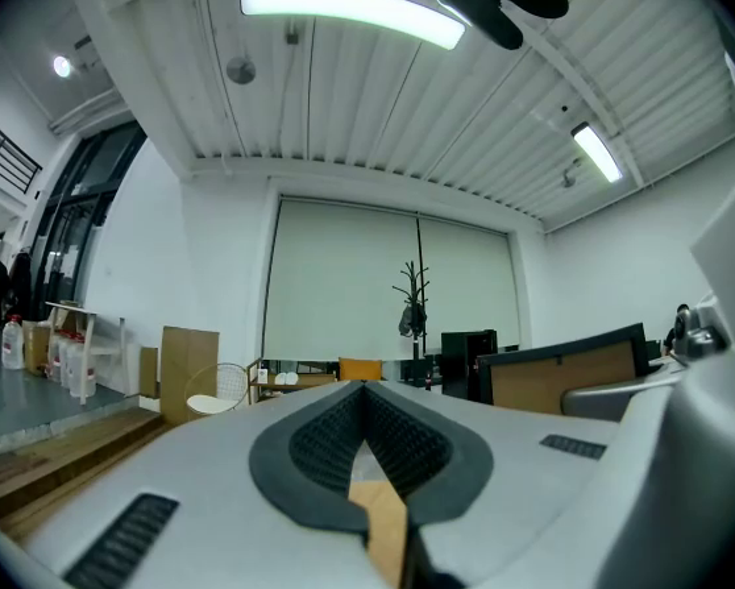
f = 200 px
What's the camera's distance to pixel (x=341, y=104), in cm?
About 129.9 cm

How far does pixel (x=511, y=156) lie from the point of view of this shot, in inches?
About 67.5 in

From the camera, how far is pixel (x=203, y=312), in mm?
About 1555 mm

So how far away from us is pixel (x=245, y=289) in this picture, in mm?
About 1708 mm

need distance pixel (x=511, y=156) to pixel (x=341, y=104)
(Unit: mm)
About 1960 mm

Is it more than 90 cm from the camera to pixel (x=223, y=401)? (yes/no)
Yes

